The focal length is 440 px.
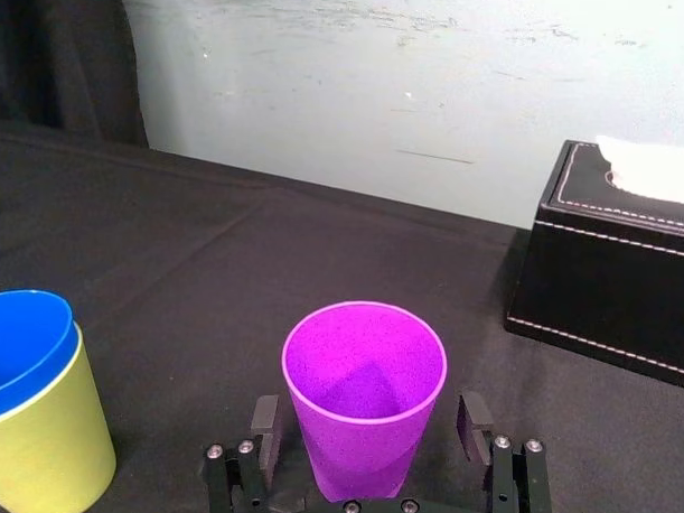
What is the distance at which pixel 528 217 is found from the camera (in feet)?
2.200

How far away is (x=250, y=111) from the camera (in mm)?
825

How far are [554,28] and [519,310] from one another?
0.428m

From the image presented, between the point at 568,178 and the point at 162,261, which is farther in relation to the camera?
the point at 162,261

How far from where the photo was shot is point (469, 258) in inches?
14.69

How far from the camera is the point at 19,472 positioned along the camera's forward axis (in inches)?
6.44

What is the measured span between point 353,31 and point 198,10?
0.304m

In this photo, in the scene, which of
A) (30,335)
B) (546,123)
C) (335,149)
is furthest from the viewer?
(335,149)

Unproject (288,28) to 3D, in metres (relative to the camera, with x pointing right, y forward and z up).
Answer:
(-0.086, 0.709, 0.364)

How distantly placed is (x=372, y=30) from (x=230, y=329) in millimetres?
527

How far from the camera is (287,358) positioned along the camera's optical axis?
0.175 metres

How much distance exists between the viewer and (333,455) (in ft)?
0.545

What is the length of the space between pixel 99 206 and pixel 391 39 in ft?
1.490

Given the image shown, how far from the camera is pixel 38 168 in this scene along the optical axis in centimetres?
54.7

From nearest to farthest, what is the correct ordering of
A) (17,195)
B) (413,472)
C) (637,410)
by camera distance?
1. (413,472)
2. (637,410)
3. (17,195)

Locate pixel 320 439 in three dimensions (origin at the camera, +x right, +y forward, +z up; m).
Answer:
(-0.008, 0.163, -0.069)

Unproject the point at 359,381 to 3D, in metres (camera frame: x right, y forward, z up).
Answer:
(0.009, 0.217, -0.062)

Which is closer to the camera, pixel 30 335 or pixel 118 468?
pixel 30 335

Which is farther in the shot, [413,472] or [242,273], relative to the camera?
[242,273]

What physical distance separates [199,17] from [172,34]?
0.080 meters

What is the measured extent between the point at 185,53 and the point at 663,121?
0.776m

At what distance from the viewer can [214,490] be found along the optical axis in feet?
0.456

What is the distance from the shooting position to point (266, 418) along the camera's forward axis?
0.162 metres
